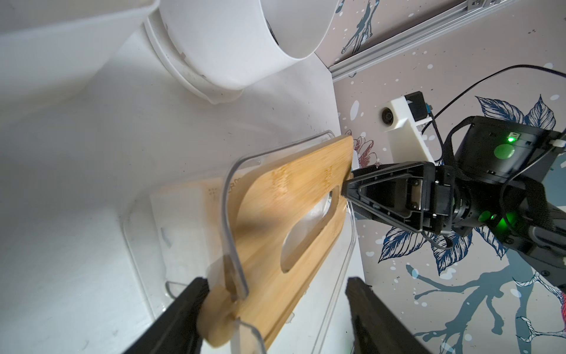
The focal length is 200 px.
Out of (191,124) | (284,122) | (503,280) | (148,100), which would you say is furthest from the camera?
(503,280)

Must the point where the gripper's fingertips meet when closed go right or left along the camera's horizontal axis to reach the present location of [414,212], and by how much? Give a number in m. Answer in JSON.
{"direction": "right", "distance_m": 0.122}

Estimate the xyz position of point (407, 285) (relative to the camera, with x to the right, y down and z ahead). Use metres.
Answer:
(0.412, 0.339, 0.640)

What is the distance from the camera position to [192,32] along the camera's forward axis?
149 millimetres

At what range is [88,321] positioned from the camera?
0.12 meters

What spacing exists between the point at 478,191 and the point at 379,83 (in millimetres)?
572

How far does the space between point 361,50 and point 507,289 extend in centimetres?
77.7

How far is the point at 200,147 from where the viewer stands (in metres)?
0.20

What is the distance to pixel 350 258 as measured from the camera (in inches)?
21.10

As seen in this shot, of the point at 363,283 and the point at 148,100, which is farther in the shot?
the point at 148,100

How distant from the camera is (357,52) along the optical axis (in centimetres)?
70.8

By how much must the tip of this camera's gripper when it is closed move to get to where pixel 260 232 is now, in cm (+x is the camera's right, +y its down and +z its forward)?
(-1.0, -2.2, 0.5)

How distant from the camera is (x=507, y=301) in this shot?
1.694 feet

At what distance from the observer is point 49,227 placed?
0.358ft

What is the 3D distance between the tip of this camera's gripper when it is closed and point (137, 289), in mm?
110

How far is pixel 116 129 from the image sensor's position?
5.57 inches

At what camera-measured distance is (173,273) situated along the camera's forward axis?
0.15 metres

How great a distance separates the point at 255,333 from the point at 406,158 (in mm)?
220

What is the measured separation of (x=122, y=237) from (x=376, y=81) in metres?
0.78

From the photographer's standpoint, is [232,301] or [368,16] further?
[368,16]

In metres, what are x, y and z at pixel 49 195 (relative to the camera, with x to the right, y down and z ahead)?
(-0.129, 0.012, 0.111)

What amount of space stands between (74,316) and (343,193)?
0.20 m

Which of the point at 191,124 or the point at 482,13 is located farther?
the point at 482,13

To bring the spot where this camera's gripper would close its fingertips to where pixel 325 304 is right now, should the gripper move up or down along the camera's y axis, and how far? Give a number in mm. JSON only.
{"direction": "down", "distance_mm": 184}

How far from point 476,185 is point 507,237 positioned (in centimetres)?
5.8

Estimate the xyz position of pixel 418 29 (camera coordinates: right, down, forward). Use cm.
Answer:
(41.5, -40.0, 59.2)

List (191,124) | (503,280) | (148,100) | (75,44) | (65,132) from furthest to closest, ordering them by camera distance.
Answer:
1. (503,280)
2. (191,124)
3. (148,100)
4. (65,132)
5. (75,44)
